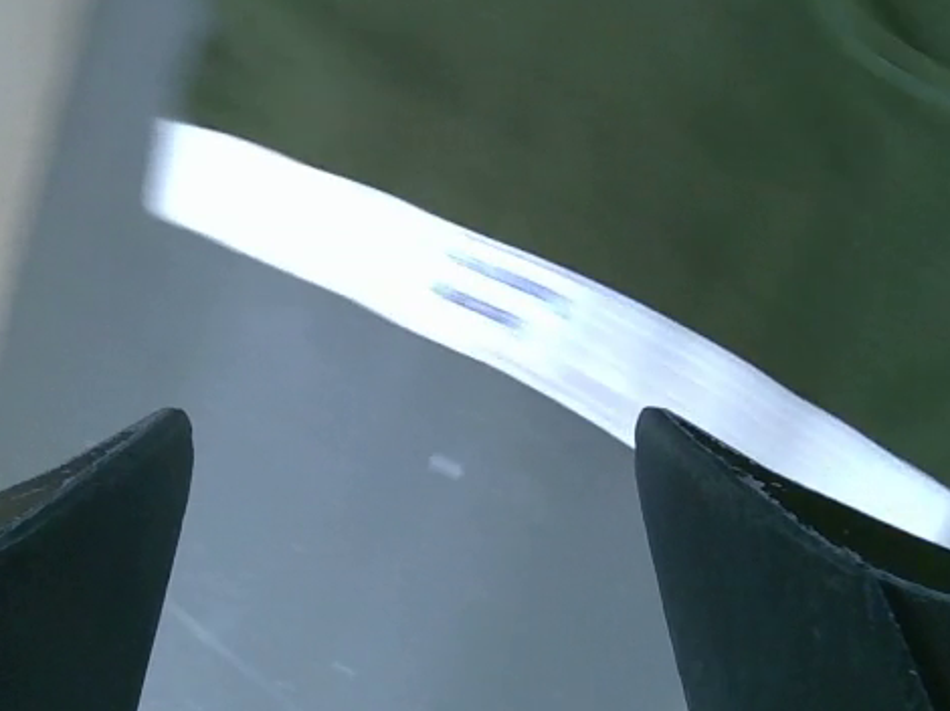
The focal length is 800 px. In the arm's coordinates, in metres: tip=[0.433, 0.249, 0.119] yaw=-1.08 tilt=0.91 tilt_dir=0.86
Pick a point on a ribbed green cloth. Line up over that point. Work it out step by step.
Ribbed green cloth: pixel (748, 77)
Where the gripper would land: (549, 372)
Offset right in the picture ≈ 0.054 m
Offset up in the picture ≈ 0.079 m
Picture right, in the arm's axes = (cos(yaw), sin(yaw)) = (cos(-1.08), sin(-1.08)) = (0.471, -0.882)
Picture up, in the arm's axes = (-sin(yaw), cos(yaw)) = (0.882, 0.471)
Move = offset right × picture right + offset up × picture up = 0.054 × (0.471, -0.882) + 0.079 × (0.882, 0.471) = (0.095, -0.010) m
Goal = tip + move = (0.433, 0.249) + (0.095, -0.010) = (0.528, 0.239) m
Length of the move = √(0.095² + (-0.010)²) = 0.096 m
Already lined up (within 0.02 m)? 0.096 ≥ 0.02, so no
